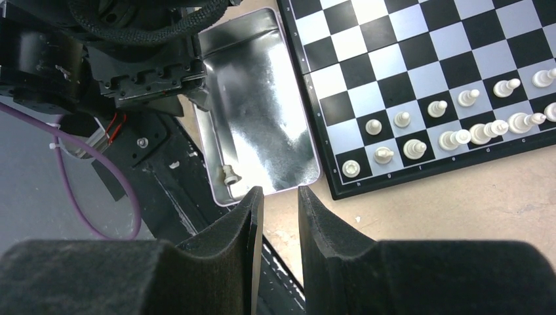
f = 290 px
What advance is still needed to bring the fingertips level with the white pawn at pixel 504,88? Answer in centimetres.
13.8 cm more.
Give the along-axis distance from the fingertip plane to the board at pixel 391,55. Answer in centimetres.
19.0 cm ahead.
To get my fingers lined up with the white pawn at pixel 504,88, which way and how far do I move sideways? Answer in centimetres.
21.0 cm right to line up with the white pawn at pixel 504,88.
